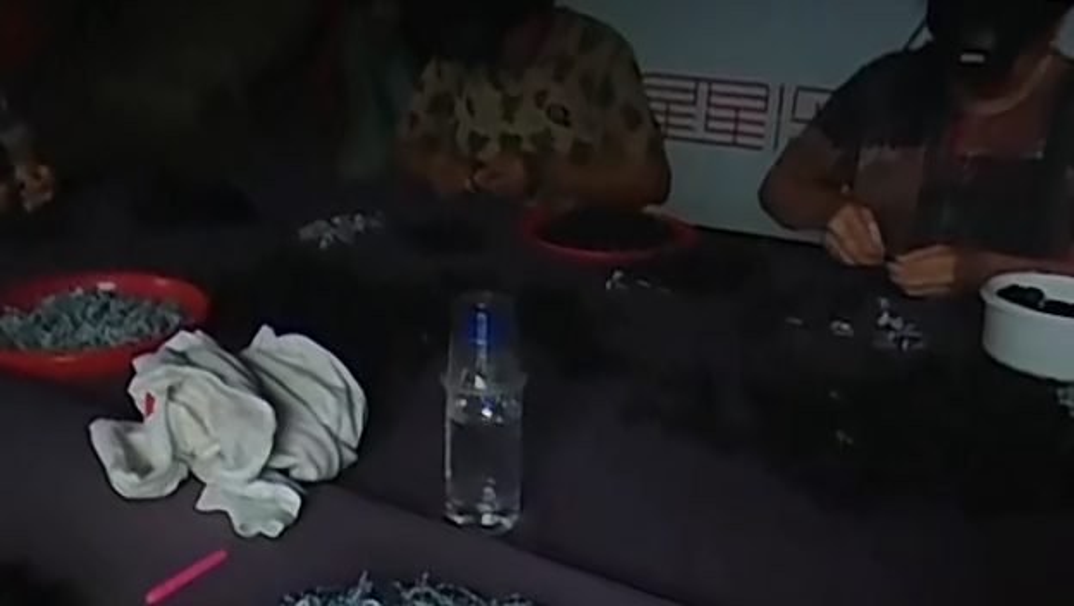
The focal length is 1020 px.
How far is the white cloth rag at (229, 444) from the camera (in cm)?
81.7
